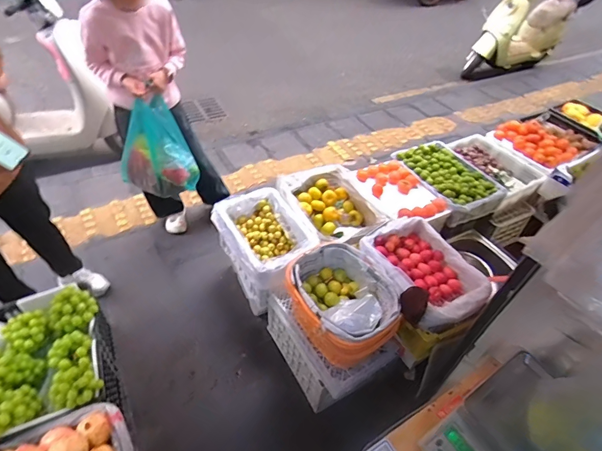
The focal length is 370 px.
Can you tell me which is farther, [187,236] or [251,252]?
[187,236]

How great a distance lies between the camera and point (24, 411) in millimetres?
1138

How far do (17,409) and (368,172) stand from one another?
1.565 metres

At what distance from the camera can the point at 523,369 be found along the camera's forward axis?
2.995 feet

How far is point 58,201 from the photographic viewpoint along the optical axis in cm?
223.5

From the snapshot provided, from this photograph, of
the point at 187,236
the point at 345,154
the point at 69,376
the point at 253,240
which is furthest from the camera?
the point at 345,154

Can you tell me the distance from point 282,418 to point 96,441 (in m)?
0.655

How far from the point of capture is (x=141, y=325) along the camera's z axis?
5.334ft

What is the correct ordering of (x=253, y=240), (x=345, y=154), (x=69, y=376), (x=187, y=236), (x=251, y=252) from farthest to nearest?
(x=345, y=154) → (x=187, y=236) → (x=253, y=240) → (x=251, y=252) → (x=69, y=376)

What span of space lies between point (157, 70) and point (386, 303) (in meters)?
1.267

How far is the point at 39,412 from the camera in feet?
3.963

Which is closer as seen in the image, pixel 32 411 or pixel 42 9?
pixel 32 411

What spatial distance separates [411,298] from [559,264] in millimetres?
574

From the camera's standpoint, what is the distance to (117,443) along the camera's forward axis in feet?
3.535

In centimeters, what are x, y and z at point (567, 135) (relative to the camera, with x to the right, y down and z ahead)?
(159.5, -53.7, 221.5)

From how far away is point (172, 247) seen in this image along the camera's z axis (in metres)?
1.957

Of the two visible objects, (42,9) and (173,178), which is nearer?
(173,178)

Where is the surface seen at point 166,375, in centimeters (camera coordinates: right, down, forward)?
(-53.4, 59.9, 149.6)

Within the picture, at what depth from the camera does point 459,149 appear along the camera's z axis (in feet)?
7.036

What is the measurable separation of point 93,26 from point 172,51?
291 mm

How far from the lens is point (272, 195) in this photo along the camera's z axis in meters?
1.683

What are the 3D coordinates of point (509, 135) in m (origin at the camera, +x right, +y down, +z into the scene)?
(1.253, -0.538, 2.228)

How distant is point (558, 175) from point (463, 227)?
58.0cm
